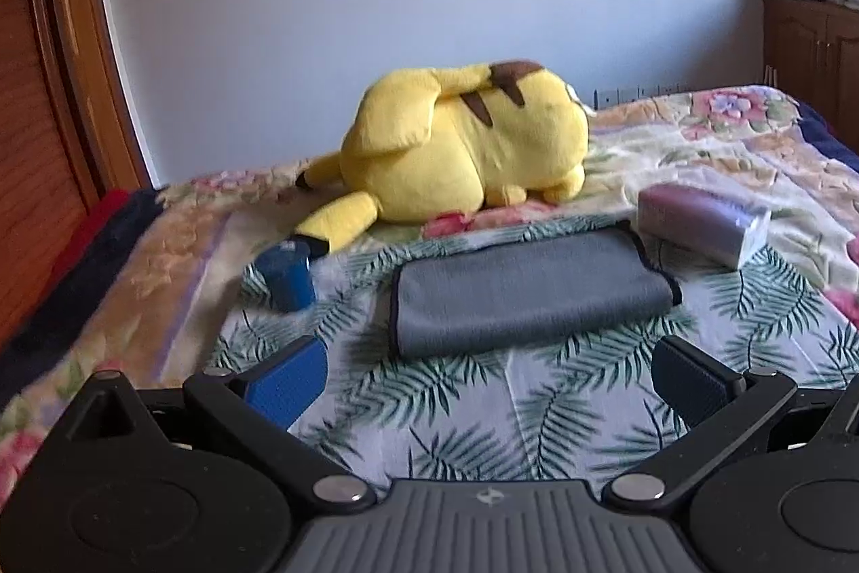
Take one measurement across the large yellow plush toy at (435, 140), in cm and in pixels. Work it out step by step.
Physical span ~ 22.4 cm
Edge pixels: (420, 69), (450, 211)
Span in pixels = sqrt((450 - 420)**2 + (211 - 69)**2) = 145 px
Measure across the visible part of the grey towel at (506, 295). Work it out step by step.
Physical span ~ 29.4 cm
Edge pixels: (392, 314), (657, 272)
Span in pixels = sqrt((657 - 392)**2 + (314 - 272)**2) = 268 px
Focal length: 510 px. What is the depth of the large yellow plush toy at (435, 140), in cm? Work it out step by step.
Distance from the camera = focal length * physical span / span in pixels = 510 * 22.4 / 145 = 78.8 cm
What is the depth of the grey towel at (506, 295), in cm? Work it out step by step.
Distance from the camera = focal length * physical span / span in pixels = 510 * 29.4 / 268 = 55.9 cm
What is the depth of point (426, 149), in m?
0.73
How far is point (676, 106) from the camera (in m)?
1.08
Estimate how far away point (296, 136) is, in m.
1.77
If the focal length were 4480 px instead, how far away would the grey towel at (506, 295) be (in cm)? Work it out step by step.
Distance from the camera = focal length * physical span / span in pixels = 4480 * 29.4 / 268 = 491.5 cm
